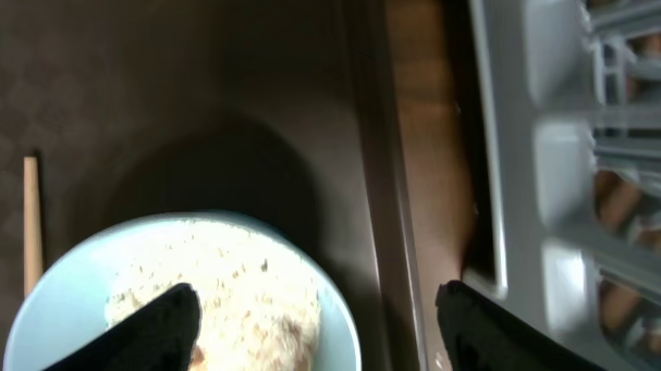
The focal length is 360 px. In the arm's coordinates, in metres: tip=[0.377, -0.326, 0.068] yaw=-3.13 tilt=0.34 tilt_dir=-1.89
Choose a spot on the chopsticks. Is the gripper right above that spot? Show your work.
Chopsticks: pixel (31, 230)
Spot straight below the gripper: (296, 227)
Gap right in the image ≈ -0.116 m
Gap up in the image ≈ 0.001 m
Image right, in the arm's axes = (cos(yaw), sin(yaw)) = (cos(-3.13), sin(-3.13)) = (-1.000, -0.012)
Image up, in the arm's axes = (-sin(yaw), cos(yaw)) = (0.012, -1.000)
Move = gap right * image right + gap up * image up = -0.116 * (-1.000, -0.012) + 0.001 * (0.012, -1.000) = (0.116, 0.000) m
New position = tip + move = (0.377, -0.326) + (0.116, 0.000) = (0.493, -0.326) m
Length of the move = sqrt(0.116^2 + 0.000^2) = 0.116 m
Lined up (within 0.02 m)? 0.116 >= 0.02, so no
